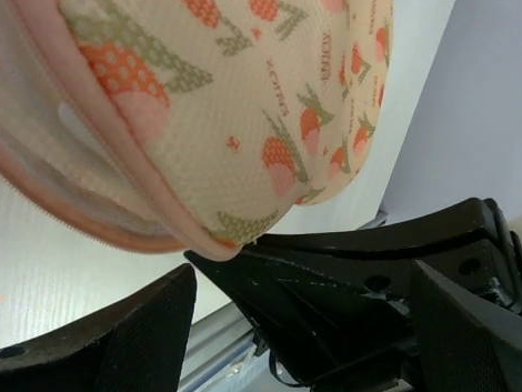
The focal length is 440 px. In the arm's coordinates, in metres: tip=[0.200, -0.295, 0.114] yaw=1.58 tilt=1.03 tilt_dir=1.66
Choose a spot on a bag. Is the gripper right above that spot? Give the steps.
Bag: at (169, 97)
Spot straight below the gripper: (252, 248)
Offset right in the picture ≈ -0.010 m
Offset up in the picture ≈ 0.063 m
Picture right, in the arm's axes = (cos(yaw), sin(yaw)) = (cos(1.58), sin(1.58)) = (-0.009, 1.000)
Picture up, in the arm's axes = (-sin(yaw), cos(yaw)) = (-1.000, -0.009)
Move = offset right × picture right + offset up × picture up = -0.010 × (-0.009, 1.000) + 0.063 × (-1.000, -0.009) = (-0.063, -0.011) m
Goal = tip + move = (0.200, -0.295) + (-0.063, -0.011) = (0.137, -0.306) m
Distance to move = √((-0.063)² + (-0.011)²) = 0.064 m
Lined up (within 0.02 m)? 0.064 ≥ 0.02, so no
